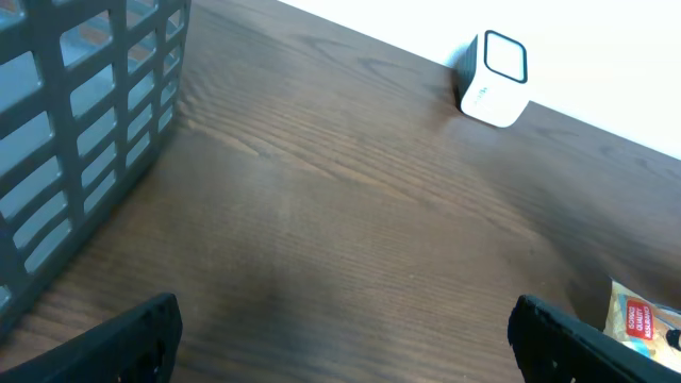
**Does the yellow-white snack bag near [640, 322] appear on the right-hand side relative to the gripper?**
Yes.

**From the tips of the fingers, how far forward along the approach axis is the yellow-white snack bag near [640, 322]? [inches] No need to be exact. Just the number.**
5

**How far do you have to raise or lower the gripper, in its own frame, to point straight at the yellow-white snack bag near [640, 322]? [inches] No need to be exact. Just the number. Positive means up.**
-6

